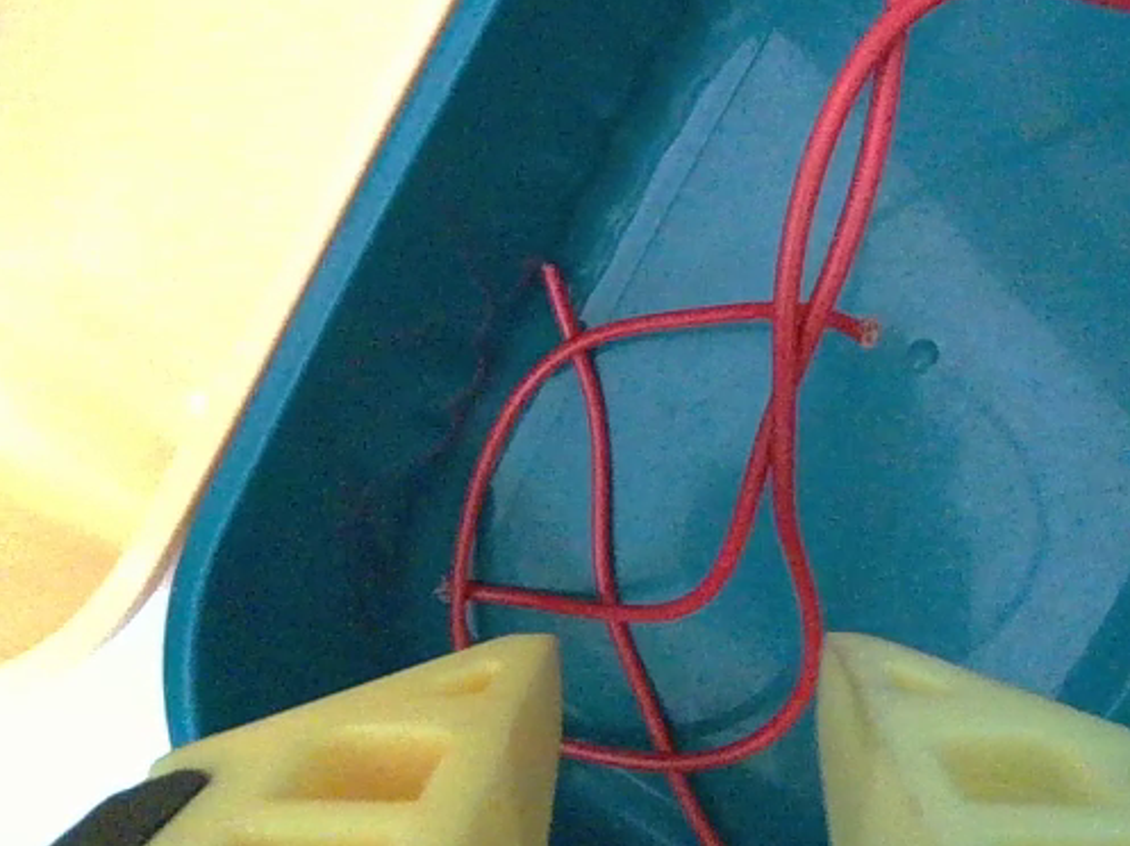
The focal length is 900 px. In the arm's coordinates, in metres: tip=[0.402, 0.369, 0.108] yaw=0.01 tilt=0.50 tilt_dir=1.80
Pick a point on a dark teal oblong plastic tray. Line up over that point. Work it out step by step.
Dark teal oblong plastic tray: at (1028, 508)
Where the gripper would land: (734, 546)
Gap right in the picture ≈ 0.056 m
Gap up in the picture ≈ 0.008 m
Picture right, in the arm's axes = (cos(yaw), sin(yaw)) = (cos(0.01), sin(0.01)) = (1.000, 0.010)
Picture up, in the arm's axes = (-sin(yaw), cos(yaw)) = (-0.010, 1.000)
Move = gap right × picture right + gap up × picture up = 0.056 × (1.000, 0.010) + 0.008 × (-0.010, 1.000) = (0.056, 0.009) m
Target = tip + move = (0.402, 0.369) + (0.056, 0.009) = (0.458, 0.378) m
Distance to move = √(0.056² + 0.009²) = 0.057 m
Lined up already (within 0.02 m)? 0.057 ≥ 0.02, so no
